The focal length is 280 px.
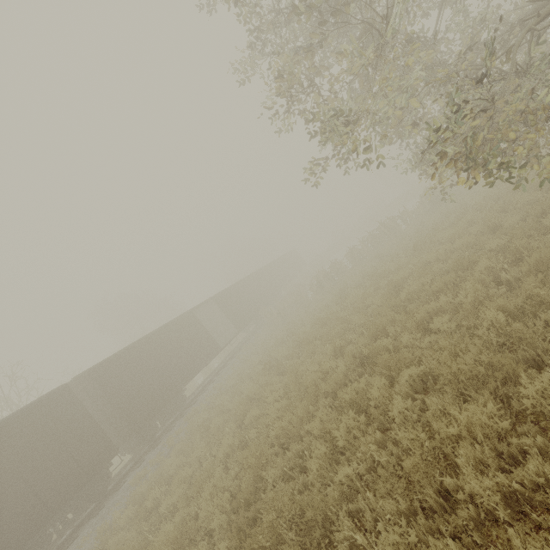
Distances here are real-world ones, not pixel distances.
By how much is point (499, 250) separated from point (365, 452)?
257 inches

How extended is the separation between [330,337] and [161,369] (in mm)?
10093

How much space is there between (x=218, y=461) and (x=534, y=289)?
27.8ft

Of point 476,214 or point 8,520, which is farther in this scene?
point 476,214

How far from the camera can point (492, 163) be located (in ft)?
16.3

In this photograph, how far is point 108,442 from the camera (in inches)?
452

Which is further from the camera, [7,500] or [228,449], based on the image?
[7,500]

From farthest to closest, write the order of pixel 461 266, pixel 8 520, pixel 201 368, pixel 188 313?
1. pixel 188 313
2. pixel 201 368
3. pixel 8 520
4. pixel 461 266

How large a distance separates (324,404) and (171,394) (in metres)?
11.0

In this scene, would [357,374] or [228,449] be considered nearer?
[357,374]

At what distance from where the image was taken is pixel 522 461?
9.61ft

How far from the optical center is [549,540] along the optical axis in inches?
92.7

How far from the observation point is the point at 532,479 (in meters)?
2.76

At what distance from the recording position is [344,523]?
11.8ft

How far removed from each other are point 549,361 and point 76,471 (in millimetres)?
14222

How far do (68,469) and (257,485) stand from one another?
8779mm

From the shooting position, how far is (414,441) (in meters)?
4.04

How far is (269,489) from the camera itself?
17.9 ft

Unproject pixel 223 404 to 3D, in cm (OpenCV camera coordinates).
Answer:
(-233, 590, 1255)

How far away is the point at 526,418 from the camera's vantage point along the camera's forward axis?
357 cm

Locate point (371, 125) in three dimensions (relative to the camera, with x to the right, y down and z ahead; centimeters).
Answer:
(237, -366, 675)

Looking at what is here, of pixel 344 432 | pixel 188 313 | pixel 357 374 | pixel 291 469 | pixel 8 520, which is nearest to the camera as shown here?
pixel 344 432
